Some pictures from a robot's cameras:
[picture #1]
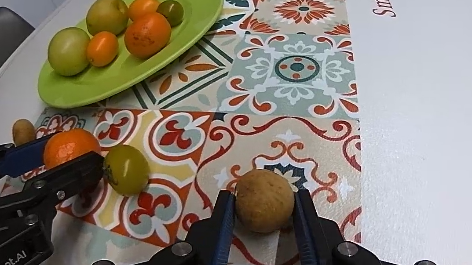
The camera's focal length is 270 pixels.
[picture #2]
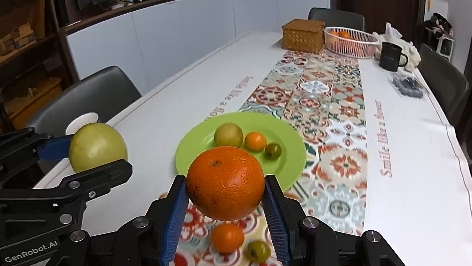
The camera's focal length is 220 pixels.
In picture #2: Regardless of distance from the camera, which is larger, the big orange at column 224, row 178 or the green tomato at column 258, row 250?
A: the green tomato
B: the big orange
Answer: B
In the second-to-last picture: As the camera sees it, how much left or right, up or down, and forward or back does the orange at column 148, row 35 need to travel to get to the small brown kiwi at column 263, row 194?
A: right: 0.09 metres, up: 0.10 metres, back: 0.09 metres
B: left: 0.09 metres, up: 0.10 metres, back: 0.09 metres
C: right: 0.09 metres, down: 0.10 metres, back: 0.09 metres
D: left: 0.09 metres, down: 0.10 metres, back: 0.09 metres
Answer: C
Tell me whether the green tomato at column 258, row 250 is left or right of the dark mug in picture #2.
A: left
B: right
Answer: A
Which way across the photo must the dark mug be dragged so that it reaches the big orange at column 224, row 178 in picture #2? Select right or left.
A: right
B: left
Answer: B
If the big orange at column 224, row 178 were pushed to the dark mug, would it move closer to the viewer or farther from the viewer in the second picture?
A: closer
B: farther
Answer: B
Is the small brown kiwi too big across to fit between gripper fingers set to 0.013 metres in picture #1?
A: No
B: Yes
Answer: B
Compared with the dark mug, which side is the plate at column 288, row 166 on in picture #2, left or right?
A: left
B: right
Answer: A
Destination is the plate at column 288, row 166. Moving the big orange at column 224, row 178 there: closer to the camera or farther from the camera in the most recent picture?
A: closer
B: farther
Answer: B
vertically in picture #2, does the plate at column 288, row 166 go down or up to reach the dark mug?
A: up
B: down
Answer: A
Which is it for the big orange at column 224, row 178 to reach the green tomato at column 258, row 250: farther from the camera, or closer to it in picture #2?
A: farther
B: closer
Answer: A
